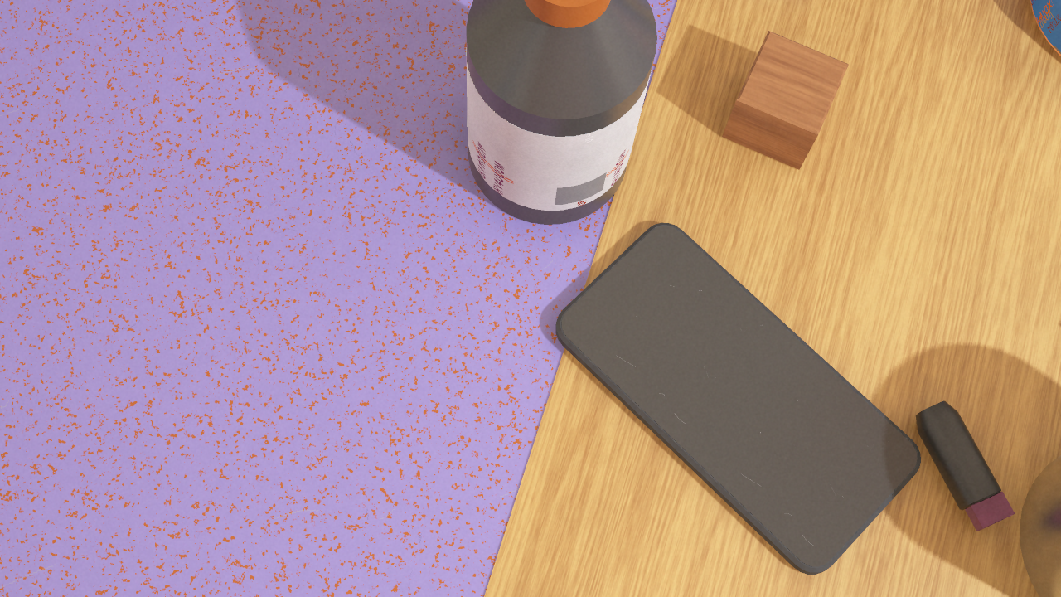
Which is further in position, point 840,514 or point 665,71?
point 665,71

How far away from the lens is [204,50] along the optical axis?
22.77 inches

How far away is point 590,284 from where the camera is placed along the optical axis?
542mm

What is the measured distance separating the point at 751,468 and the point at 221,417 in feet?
0.67

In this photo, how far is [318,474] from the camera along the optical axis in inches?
20.51

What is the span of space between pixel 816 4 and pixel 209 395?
0.31 m

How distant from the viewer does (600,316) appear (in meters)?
0.54

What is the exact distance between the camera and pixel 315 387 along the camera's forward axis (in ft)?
1.75

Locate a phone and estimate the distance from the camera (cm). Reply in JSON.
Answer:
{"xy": [738, 397], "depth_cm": 52.8}

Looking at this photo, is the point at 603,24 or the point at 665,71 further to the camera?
the point at 665,71

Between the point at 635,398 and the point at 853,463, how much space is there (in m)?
0.09

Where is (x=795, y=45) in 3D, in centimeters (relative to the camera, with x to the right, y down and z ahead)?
(10.7, -10.2, 54.9)

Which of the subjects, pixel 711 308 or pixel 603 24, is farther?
pixel 711 308

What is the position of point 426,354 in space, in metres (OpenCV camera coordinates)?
(-0.041, 0.022, 0.538)

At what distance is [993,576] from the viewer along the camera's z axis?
517mm

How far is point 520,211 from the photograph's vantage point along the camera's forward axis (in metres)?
0.55

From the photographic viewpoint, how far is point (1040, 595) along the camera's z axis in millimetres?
514

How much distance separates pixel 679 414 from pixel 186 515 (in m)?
0.19
